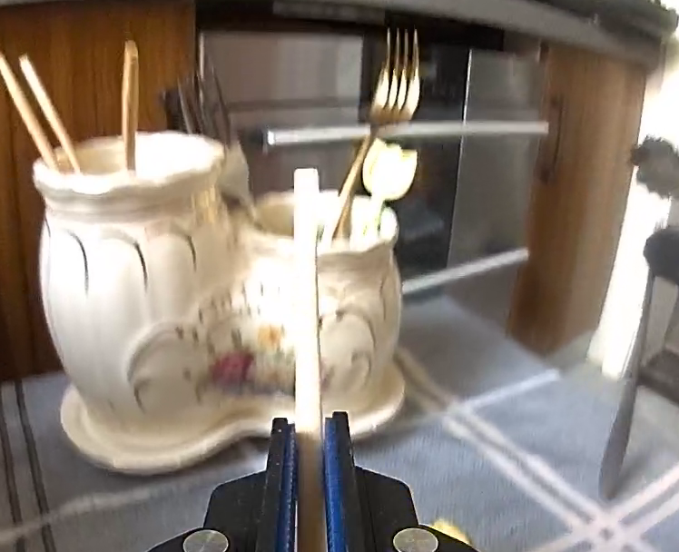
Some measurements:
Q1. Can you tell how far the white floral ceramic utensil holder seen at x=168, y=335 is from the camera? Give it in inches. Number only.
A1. 8.5

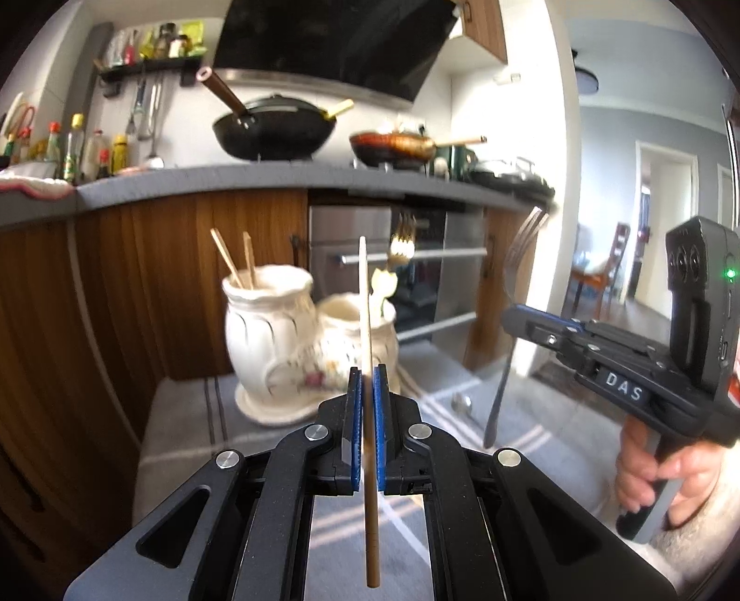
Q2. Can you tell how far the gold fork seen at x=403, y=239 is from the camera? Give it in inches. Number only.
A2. 13.0

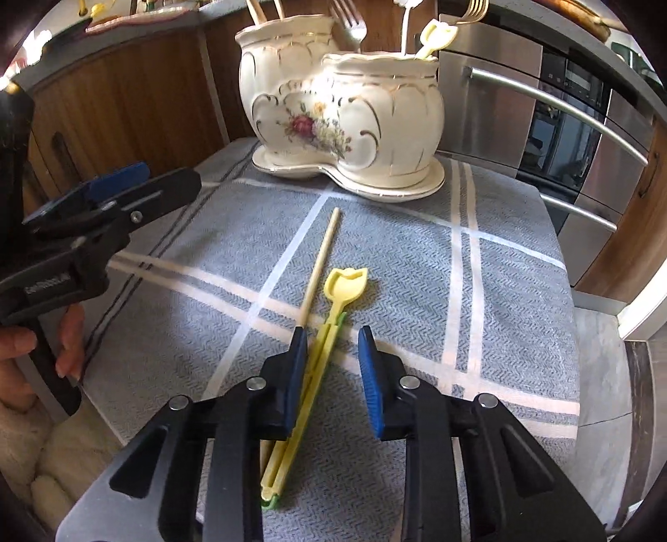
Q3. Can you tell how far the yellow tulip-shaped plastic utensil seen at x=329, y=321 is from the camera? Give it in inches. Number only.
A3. 5.3

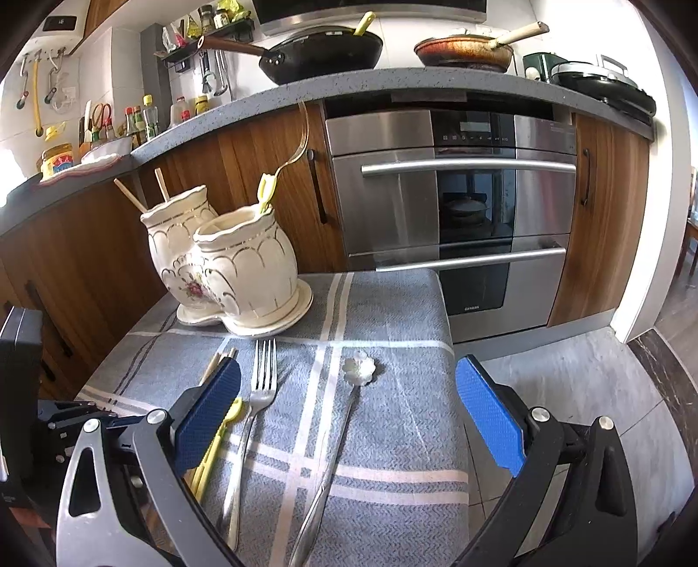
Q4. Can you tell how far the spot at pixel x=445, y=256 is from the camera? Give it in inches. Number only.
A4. 22.7

